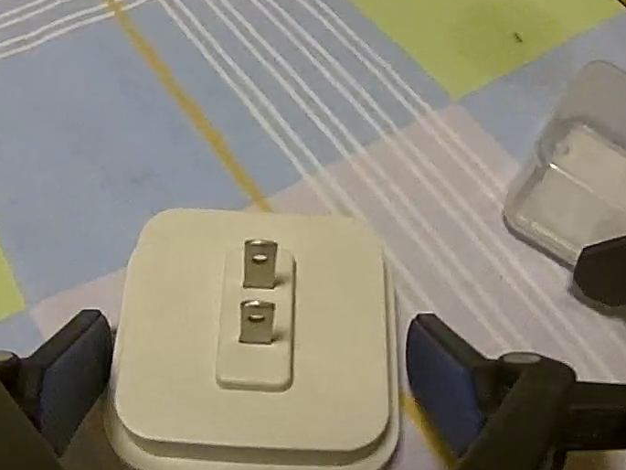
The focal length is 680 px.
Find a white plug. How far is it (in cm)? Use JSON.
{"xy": [256, 336], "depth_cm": 13.1}
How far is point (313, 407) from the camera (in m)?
0.12
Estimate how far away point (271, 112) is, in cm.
21.4
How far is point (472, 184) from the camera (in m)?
0.20
